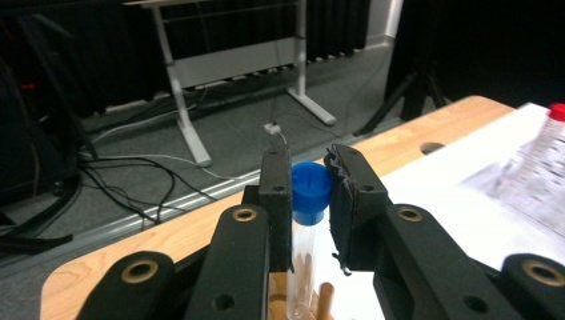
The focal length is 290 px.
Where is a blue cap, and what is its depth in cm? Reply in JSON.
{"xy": [311, 176], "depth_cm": 9.6}
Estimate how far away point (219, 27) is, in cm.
172.6
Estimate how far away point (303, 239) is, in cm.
10.0
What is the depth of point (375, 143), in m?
0.49
